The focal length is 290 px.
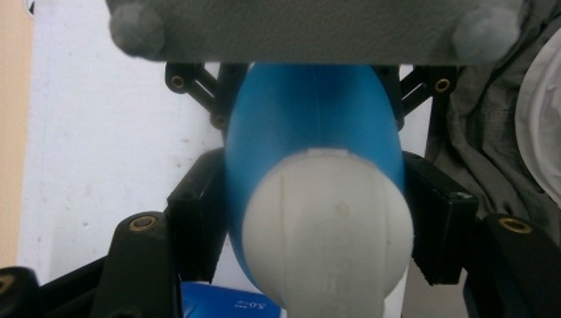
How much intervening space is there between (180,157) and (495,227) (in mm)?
343

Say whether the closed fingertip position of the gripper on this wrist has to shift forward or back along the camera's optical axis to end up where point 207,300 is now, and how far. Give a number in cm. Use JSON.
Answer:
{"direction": "forward", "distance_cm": 21.2}

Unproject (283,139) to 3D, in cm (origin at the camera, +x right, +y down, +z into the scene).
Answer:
(0.1, -0.4, 6.4)

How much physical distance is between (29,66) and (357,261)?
0.51 m

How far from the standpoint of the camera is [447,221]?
7.0 centimetres

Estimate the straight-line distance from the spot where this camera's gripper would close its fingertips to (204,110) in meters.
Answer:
0.27

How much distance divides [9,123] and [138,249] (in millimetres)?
478

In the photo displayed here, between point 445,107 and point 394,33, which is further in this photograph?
point 445,107

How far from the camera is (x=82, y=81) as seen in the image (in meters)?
0.37

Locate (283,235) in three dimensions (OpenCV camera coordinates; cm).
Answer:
(0.1, 1.3, 5.1)

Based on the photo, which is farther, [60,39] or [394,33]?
[60,39]

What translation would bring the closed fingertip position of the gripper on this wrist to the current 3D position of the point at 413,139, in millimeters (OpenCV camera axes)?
(147, -30, 224)

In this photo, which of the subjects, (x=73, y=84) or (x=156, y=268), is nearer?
(x=156, y=268)

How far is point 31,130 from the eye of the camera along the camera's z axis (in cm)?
37.4

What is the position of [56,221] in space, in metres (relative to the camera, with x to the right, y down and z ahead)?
(-0.296, 0.083, 0.376)

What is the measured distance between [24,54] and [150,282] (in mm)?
494

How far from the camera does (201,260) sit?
76mm

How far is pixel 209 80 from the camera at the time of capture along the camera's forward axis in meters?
0.12

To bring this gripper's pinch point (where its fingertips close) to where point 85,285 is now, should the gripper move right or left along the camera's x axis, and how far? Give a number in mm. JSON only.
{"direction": "left", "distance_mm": 51}

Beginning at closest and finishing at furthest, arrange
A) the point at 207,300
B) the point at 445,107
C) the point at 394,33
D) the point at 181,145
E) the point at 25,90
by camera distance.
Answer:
the point at 394,33, the point at 207,300, the point at 181,145, the point at 25,90, the point at 445,107

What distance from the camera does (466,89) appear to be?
435 millimetres

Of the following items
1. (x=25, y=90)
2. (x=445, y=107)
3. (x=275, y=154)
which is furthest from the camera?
(x=445, y=107)

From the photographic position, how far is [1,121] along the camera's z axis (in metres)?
0.39

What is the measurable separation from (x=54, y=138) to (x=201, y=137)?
0.20 metres

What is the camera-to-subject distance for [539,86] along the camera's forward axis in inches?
15.19

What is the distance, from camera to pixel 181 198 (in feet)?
0.23

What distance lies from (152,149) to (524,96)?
510mm
